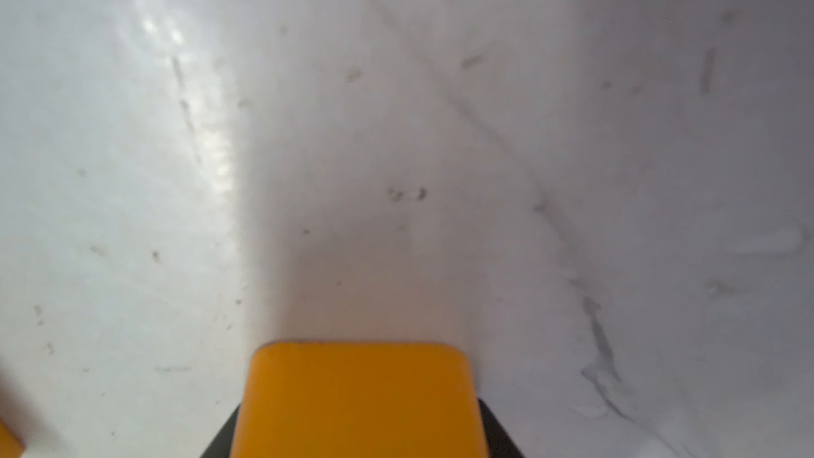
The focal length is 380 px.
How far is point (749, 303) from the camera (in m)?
0.07
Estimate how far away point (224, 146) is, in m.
0.05
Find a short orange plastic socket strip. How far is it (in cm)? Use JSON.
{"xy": [356, 453], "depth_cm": 6.6}
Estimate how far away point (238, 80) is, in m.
0.05
